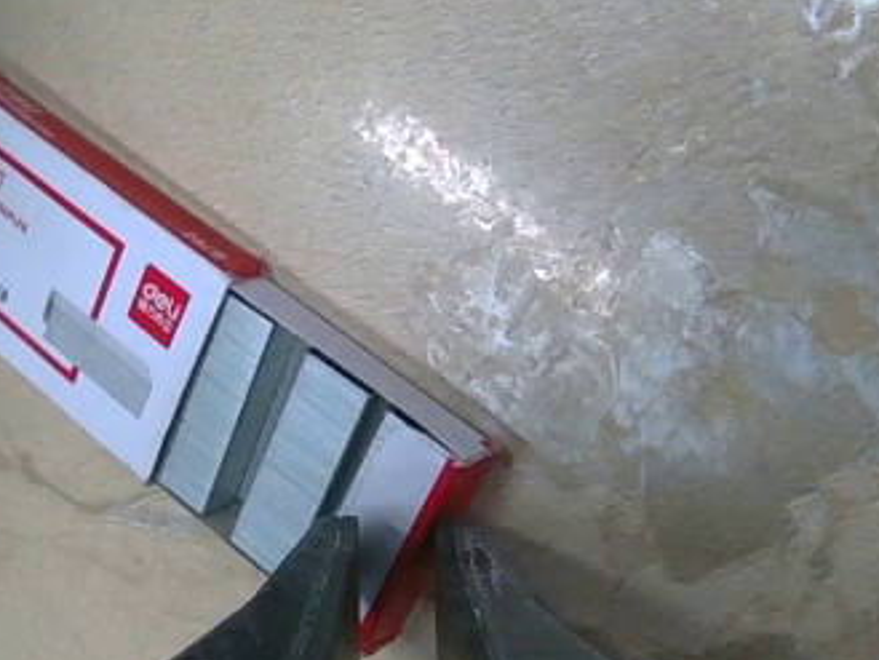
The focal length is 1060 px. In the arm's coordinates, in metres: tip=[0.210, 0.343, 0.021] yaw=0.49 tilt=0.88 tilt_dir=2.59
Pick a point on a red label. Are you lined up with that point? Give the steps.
Red label: pixel (161, 303)
Where the gripper would land if lowered straight down: (396, 540)
Gap right in the picture ≈ -0.039 m
Gap up in the picture ≈ 0.032 m
Picture right, in the arm's axes = (cos(yaw), sin(yaw)) = (cos(0.49), sin(0.49)) = (0.882, 0.471)
Picture up, in the arm's axes = (-sin(yaw), cos(yaw)) = (-0.471, 0.882)
Move = gap right × picture right + gap up × picture up = -0.039 × (0.882, 0.471) + 0.032 × (-0.471, 0.882) = (-0.049, 0.010) m
Goal = tip + move = (0.210, 0.343) + (-0.049, 0.010) = (0.161, 0.353) m
Distance to move = √((-0.049)² + 0.010²) = 0.050 m
Lined up (within 0.02 m)? 0.050 ≥ 0.02, so no
